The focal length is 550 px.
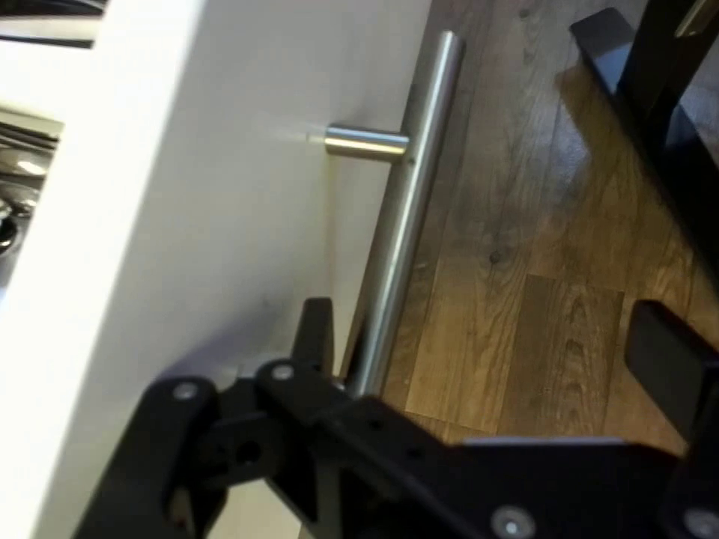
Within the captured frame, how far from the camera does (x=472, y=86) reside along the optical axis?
100.4 centimetres

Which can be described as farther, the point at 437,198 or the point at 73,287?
the point at 437,198

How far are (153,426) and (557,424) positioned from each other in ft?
2.807

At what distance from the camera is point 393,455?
0.276ft

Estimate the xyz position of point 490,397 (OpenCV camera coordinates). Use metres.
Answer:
(0.214, 0.207, 0.883)

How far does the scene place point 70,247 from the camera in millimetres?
98

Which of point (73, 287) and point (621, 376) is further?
point (621, 376)

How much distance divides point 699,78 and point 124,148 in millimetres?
1096

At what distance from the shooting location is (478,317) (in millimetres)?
913

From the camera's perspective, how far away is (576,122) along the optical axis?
947 mm

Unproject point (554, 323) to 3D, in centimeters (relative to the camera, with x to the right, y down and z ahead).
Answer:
(31.8, 8.9, 88.2)

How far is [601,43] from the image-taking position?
3.112 feet

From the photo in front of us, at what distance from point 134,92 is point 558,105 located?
978 mm

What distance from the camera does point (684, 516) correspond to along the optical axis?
6.9cm

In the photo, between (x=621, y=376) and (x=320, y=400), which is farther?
(x=621, y=376)

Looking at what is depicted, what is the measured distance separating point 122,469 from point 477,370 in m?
0.852

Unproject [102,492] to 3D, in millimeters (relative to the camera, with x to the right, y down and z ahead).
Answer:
(-38, 33, 84)

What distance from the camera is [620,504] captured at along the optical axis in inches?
3.22

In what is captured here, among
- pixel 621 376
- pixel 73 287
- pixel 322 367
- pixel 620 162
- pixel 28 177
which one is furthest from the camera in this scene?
pixel 620 162

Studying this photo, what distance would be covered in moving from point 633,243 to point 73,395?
3.055 feet

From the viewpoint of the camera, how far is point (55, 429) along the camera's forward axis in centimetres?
9.4

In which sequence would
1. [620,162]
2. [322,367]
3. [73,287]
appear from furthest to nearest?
[620,162] > [322,367] > [73,287]

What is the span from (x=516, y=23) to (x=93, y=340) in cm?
108.4
